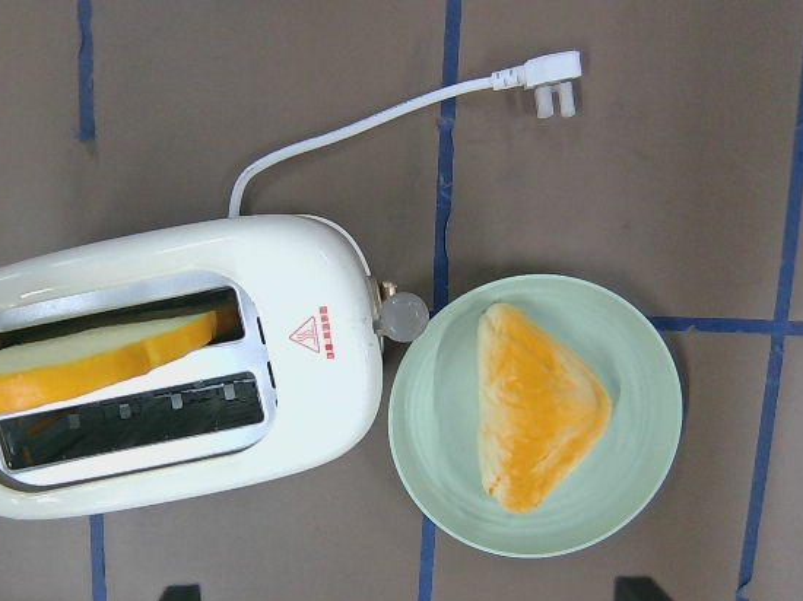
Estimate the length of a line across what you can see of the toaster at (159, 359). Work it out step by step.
True size ~ 12.7 cm
Opposite edges: (135, 234), (187, 496)
Size in the image = sqrt((187 - 135)**2 + (496 - 234)**2) = 267 px
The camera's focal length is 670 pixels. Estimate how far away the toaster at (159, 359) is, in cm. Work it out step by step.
Distance = focal length * true size / size in the image = 670 * 12.7 / 267 = 31.9 cm
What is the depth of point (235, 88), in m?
0.446
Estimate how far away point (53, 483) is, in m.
0.329
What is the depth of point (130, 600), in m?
0.506
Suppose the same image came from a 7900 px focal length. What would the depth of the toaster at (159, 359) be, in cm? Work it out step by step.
Distance = focal length * true size / size in the image = 7900 * 12.7 / 267 = 375.8 cm
